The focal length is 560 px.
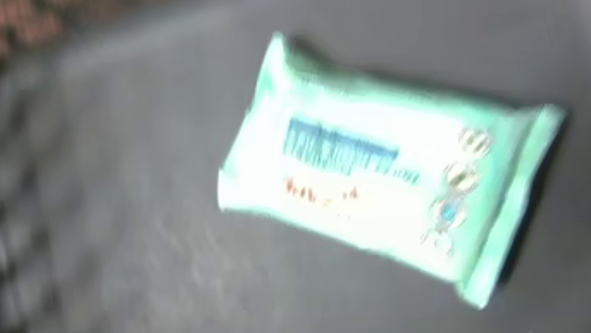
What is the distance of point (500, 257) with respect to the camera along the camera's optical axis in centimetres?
26.1

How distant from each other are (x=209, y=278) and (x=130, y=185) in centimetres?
6.9

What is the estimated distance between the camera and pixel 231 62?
0.964 ft

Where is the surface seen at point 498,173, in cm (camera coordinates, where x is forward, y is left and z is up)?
(26.3, -8.9, -0.3)

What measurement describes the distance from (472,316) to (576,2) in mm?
146

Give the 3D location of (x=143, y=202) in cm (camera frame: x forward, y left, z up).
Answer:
(30.4, 8.5, -2.0)

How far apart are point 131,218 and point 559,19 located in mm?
230

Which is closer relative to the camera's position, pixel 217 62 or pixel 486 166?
pixel 486 166

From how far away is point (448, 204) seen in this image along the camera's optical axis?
26.6cm

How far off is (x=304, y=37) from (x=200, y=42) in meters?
0.055

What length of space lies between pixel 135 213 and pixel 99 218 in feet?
0.076

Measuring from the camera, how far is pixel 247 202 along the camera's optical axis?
0.282m

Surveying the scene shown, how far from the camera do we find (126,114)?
0.306 meters

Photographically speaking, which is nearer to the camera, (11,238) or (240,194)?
(240,194)

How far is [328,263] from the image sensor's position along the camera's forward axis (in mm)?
283

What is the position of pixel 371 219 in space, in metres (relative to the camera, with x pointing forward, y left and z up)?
(0.274, -0.035, -0.026)

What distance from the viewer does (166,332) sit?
0.299m

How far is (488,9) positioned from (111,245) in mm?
227

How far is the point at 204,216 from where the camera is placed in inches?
11.66

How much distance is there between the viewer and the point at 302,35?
0.287 m

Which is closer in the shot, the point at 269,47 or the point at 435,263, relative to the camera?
the point at 435,263
